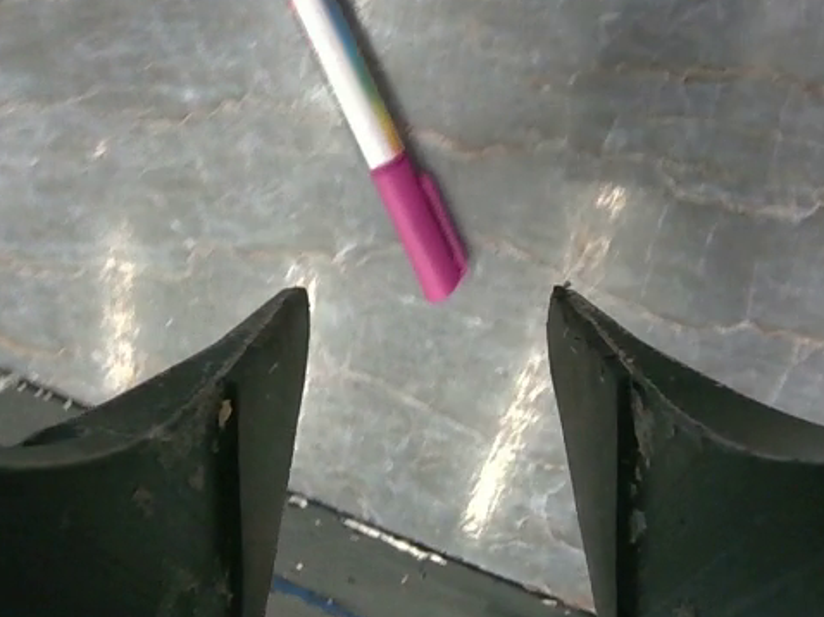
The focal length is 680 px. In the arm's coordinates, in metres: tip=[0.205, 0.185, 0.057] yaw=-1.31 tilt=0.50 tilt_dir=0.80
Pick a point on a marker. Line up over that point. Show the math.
Marker: pixel (411, 197)
Where the gripper would land: (472, 215)
Gap right in the image ≈ -0.016 m
Gap up in the image ≈ 0.007 m
Image right, in the arm's axes = (cos(yaw), sin(yaw)) = (cos(-1.31), sin(-1.31)) = (0.258, -0.966)
Image up, in the arm's axes = (-sin(yaw), cos(yaw)) = (0.966, 0.258)
Move = gap right × image right + gap up × image up = -0.016 × (0.258, -0.966) + 0.007 × (0.966, 0.258) = (0.003, 0.017) m
New position = tip + move = (0.205, 0.185) + (0.003, 0.017) = (0.208, 0.202) m
Distance to move = √(0.003² + 0.017²) = 0.017 m
Lined up already (within 0.02 m)? 0.017 < 0.02, so yes
